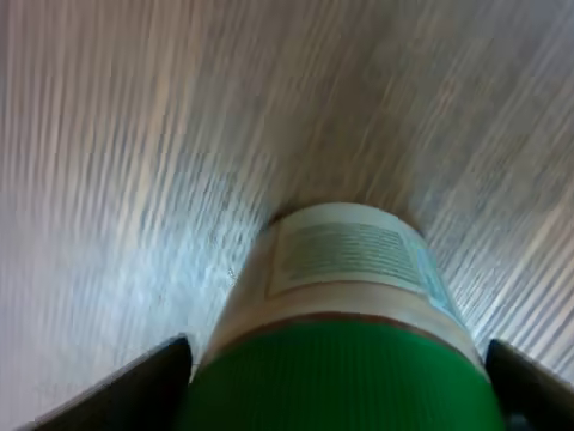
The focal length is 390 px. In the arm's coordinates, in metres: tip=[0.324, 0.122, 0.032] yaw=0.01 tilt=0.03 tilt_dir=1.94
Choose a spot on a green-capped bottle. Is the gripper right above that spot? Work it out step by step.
Green-capped bottle: pixel (347, 275)
Where the gripper would land: (339, 262)
Error right in the picture ≈ 0.002 m
Error up in the picture ≈ 0.024 m, ignoring height (the point only appears below the landing spot because of the viewpoint)
Picture right, in the arm's axes = (cos(yaw), sin(yaw)) = (cos(0.01), sin(0.01)) = (1.000, 0.010)
Picture up, in the arm's axes = (-sin(yaw), cos(yaw)) = (-0.010, 1.000)
Move = error right × picture right + error up × picture up = 0.002 × (1.000, 0.010) + 0.024 × (-0.010, 1.000) = (0.002, 0.024) m
Target = tip + move = (0.324, 0.122) + (0.002, 0.024) = (0.326, 0.146) m
Length of the move = √(0.002² + 0.024²) = 0.024 m
Lined up (within 0.02 m)? 0.024 ≥ 0.02, so no
